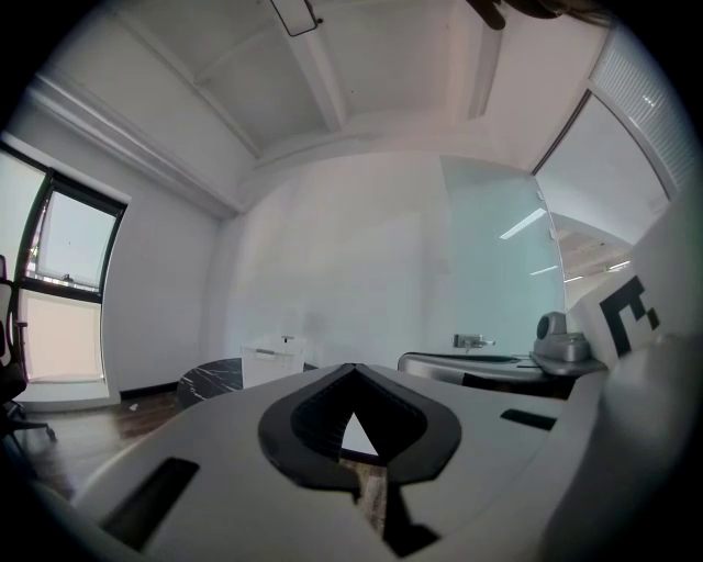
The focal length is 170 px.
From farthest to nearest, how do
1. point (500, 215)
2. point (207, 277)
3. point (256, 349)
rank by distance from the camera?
point (207, 277) → point (500, 215) → point (256, 349)

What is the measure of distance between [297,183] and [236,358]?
5.057 feet

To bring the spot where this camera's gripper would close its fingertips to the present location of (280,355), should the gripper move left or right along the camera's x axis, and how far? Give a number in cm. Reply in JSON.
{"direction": "left", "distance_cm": 30.4}

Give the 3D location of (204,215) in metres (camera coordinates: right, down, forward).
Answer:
(-1.626, -0.726, 1.403)

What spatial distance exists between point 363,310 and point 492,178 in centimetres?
143.8

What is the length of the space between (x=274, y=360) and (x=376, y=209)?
3.721 ft

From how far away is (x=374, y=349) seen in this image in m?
1.00

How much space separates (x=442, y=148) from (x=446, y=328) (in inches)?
62.15

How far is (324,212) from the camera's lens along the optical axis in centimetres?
125.7

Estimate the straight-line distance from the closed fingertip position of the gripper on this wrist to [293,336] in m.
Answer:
0.98

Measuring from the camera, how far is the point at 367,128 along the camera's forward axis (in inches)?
57.63

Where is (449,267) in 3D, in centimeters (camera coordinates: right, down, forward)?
(62.1, -9.0, 96.8)

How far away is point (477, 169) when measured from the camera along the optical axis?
0.98m

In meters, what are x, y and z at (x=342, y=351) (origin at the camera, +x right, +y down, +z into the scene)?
(-0.067, 0.468, 1.046)

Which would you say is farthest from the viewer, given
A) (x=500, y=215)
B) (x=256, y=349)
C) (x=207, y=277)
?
(x=207, y=277)

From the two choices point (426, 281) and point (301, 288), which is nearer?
point (426, 281)

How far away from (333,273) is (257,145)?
2329 mm

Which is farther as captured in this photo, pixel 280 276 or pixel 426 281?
pixel 280 276

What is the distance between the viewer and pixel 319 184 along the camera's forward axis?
52.12 inches

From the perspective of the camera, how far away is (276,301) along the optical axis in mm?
1229

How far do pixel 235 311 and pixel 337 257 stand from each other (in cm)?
107.4

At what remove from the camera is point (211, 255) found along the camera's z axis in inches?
61.07

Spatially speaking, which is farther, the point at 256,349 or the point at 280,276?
the point at 280,276

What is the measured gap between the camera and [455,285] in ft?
3.10

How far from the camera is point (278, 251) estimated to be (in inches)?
51.26

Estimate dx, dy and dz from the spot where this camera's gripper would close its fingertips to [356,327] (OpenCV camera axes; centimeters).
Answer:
(1.8, 24.8, 94.2)

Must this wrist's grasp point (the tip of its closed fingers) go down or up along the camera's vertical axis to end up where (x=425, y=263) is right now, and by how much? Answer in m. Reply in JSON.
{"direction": "up", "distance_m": 0.165}
